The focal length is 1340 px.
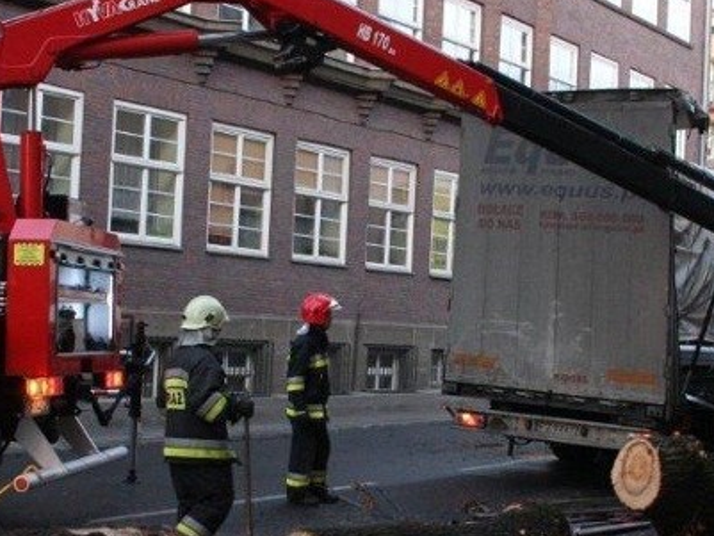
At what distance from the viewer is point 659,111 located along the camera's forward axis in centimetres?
1142

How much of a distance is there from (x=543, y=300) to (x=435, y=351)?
1420cm

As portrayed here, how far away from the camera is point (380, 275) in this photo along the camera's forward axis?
24955mm

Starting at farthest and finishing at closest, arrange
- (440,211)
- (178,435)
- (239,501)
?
(440,211) > (239,501) > (178,435)

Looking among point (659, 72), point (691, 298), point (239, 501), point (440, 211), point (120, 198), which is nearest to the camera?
point (239, 501)

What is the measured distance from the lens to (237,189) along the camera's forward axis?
71.7 ft

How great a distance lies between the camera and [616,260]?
451 inches

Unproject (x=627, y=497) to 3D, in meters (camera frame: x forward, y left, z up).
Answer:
(7.97, -1.62, -1.38)

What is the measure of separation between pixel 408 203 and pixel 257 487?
1441 cm

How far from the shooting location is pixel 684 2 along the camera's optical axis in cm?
3507

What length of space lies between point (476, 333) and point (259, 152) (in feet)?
35.1

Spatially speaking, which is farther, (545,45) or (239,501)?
(545,45)

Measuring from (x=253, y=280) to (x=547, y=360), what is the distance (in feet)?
35.2

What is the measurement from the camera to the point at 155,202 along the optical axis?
67.1ft

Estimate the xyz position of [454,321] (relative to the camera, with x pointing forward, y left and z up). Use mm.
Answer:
(12445, -910, -498)

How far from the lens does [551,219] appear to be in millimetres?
11926

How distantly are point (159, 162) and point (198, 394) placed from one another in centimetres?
1316

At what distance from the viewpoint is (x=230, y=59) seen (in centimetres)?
2153

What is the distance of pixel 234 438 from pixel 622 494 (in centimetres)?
850

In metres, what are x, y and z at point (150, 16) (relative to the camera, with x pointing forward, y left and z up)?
(9.59, 1.46, 1.77)

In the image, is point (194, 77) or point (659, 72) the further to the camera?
point (659, 72)

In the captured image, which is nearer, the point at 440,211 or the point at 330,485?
the point at 330,485

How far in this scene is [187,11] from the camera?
20.7m
